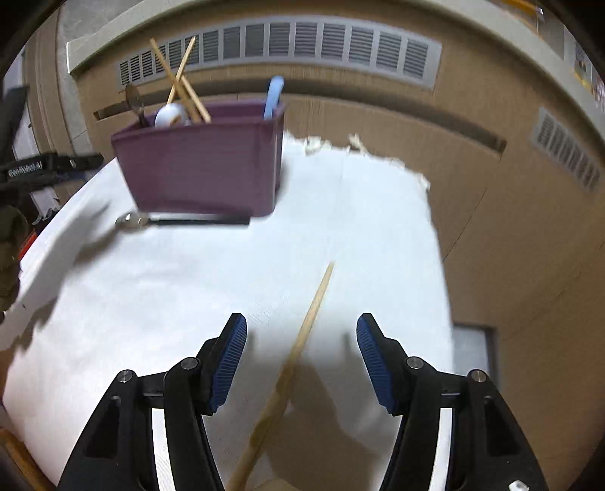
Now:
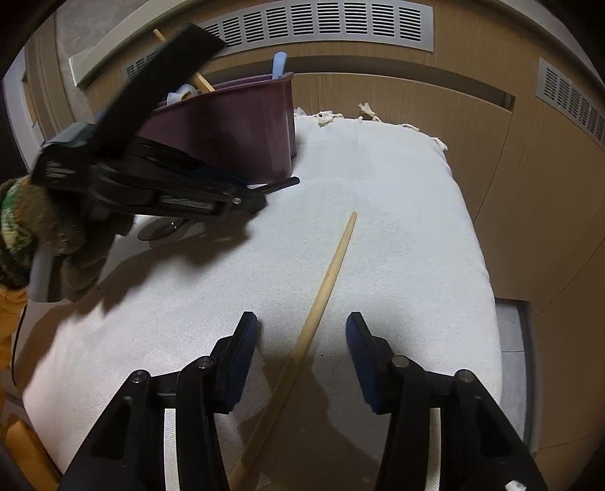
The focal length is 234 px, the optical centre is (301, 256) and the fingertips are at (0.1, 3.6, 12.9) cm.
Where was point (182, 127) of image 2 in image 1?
[168, 154]
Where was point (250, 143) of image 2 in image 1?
[236, 181]
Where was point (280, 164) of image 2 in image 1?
[263, 205]
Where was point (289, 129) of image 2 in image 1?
[276, 168]
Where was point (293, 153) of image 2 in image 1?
[277, 187]
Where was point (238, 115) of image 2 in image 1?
[226, 150]
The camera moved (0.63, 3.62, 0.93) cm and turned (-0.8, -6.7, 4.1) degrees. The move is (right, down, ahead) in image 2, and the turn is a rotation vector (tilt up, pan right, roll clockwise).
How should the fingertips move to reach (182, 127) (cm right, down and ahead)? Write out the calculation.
In image 1: (168, 154)
Lens distortion: too large to triangulate
Depth by eye ≈ 18.0 cm
Right of the camera ≈ -11.6 cm
Down from the camera ≈ -12.7 cm
From the fingertips = (right, down, depth) − fingertips = (-11.6, -12.7, 18.0) − (0.1, 3.6, 12.9) = (-11.7, -16.3, 5.1) cm
If I closed now, would that point be between the fingertips? no
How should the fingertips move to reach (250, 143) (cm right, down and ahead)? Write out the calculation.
In image 1: (236, 181)
Lens distortion: too large to triangulate
Depth by eye ≈ 19.7 cm
Right of the camera ≈ -4.7 cm
Down from the camera ≈ -10.6 cm
From the fingertips = (right, down, depth) − fingertips = (-4.7, -10.6, 19.7) − (0.1, 3.6, 12.9) = (-4.8, -14.2, 6.8) cm
If I closed now, would that point be between the fingertips? no
